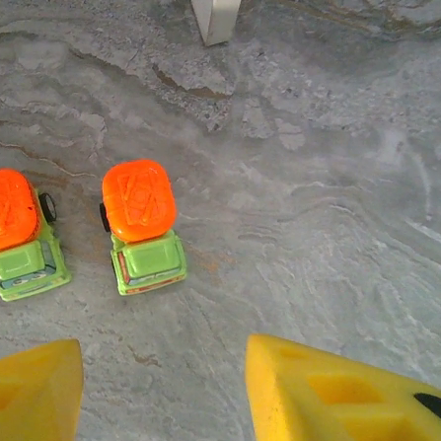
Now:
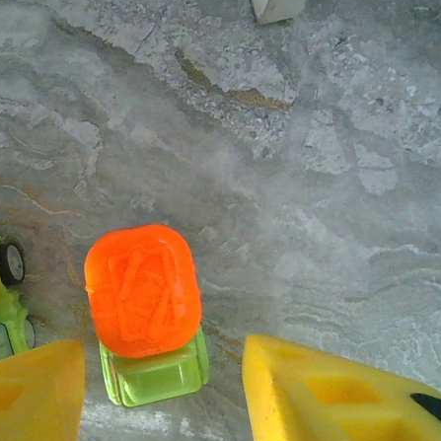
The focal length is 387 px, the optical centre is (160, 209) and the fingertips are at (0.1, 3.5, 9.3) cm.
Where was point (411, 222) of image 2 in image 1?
[317, 166]
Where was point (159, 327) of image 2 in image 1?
[150, 217]
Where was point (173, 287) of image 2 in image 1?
[157, 193]
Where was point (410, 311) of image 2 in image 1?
[322, 225]
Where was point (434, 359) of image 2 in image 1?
[341, 257]
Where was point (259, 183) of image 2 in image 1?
[214, 146]
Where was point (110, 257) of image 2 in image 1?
[118, 175]
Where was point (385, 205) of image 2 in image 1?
[298, 156]
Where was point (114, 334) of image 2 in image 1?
[122, 221]
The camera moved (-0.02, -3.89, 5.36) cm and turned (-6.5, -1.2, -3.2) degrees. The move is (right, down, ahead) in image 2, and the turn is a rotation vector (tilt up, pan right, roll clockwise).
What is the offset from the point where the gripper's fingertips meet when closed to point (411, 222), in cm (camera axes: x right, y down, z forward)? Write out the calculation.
In image 1: (317, 166)
Lens distortion: small
Corrected for the turn = (317, 166) rotated by (6.5, 1.2, 3.2) degrees = (333, 130)
Parallax in y = 130 - 222 = -92 px
Pixels from centre = 130 - 209 = -79 px
Depth = (focal length * move down - pixels from centre * move ahead) / parallax = (387 * (-3.89) - (-79) * 5.36) / (-92) = (-1505.43 - (-423.44)) / (-92) = -1081.99 / (-92) = 11.8 cm
Right of the camera = (x - centre x) * depth / focal length = (411 - 160) * 11.8 / 387 = 7.7 cm
Down from the camera = (y - centre y) * depth / focal length = (222 - 209) * 11.8 / 387 = 0.4 cm
Offset = (right, down, depth) - fingertips = (7.7, 0.4, 11.8) - (0.1, 3.5, 9.3) = (7.6, -3.1, 2.5) cm
If I closed now, would that point be between the fingertips? no
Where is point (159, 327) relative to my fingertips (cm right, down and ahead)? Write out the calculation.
In image 1: (150, 217)
Lens distortion: small
Corrected for the turn = (150, 217) rotated by (6.5, 1.2, 3.2) degrees = (159, 173)
Parallax in y = 173 - 327 = -154 px
Pixels from centre = 173 - 209 = -36 px
Depth = (focal length * move down - pixels from centre * move ahead) / parallax = (387 * (-3.89) - (-36) * 5.36) / (-154) = (-1505.43 - (-192.96)) / (-154) = -1312.47 / (-154) = 8.5 cm
Right of the camera = (x - centre x) * depth / focal length = (159 - 160) * 8.5 / 387 = 0.0 cm
Down from the camera = (y - centre y) * depth / focal length = (327 - 209) * 8.5 / 387 = 2.6 cm
Offset = (right, down, depth) - fingertips = (0.0, 2.6, 8.5) - (0.1, 3.5, 9.3) = (-0.1, -0.9, -0.8) cm
If I closed now, would that point be between the fingertips? maybe
